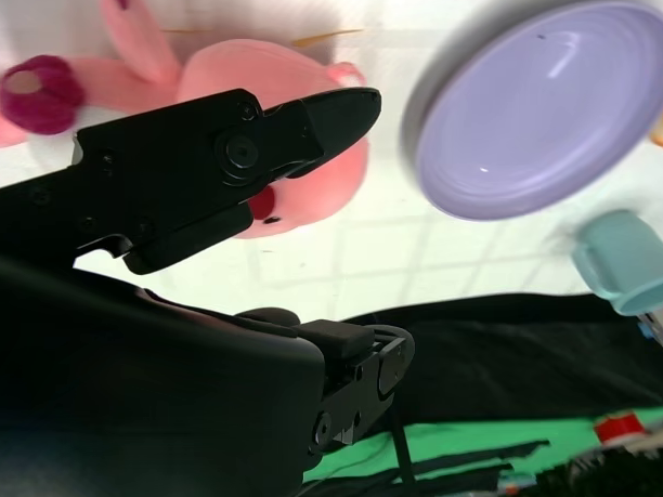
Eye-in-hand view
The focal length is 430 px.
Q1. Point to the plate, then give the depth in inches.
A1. x=537, y=109, 13.0 inches

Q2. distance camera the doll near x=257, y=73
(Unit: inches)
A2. Around 8.8 inches.

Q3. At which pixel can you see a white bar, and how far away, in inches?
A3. I'd need a view that shows the white bar, and this one doesn't.

